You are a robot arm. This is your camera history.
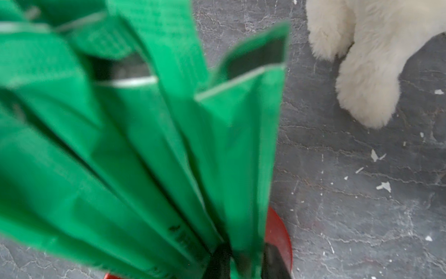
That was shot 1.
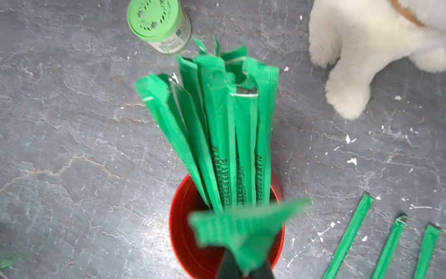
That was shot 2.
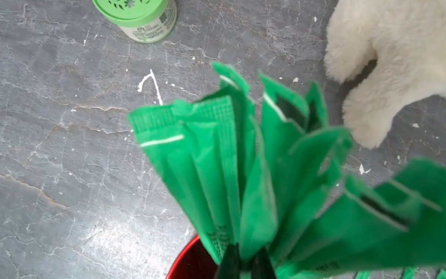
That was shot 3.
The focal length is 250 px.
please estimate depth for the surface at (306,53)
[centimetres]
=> Approximately 25.6 centimeters
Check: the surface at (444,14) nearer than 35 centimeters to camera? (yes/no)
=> Yes
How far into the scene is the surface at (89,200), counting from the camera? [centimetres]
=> Approximately 26.7 centimeters
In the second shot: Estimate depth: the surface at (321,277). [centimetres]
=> Approximately 28.8 centimeters
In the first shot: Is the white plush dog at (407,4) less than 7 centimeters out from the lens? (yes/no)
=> No
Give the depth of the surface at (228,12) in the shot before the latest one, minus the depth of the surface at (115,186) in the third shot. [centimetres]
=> 6.9 centimeters
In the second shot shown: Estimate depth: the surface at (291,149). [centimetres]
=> Approximately 30.4 centimeters
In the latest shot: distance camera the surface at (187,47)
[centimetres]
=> Approximately 26.5 centimeters
